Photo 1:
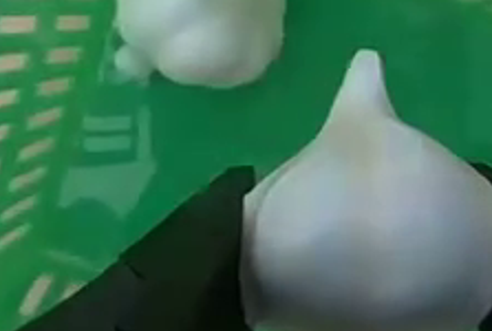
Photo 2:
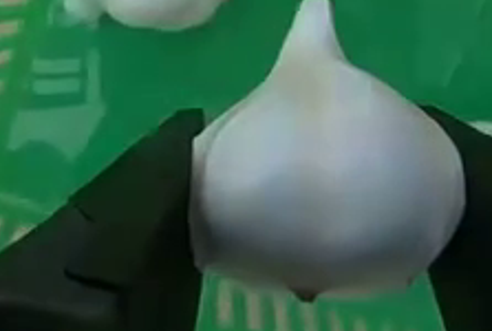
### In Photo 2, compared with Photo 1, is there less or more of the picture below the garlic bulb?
more

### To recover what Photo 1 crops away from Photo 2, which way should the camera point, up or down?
down

